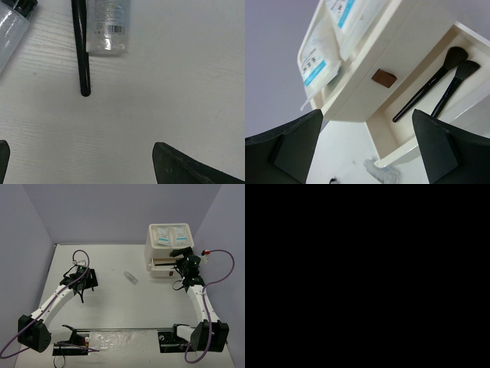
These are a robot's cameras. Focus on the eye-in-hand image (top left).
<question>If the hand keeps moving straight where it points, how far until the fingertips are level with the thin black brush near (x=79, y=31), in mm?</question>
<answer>136</answer>
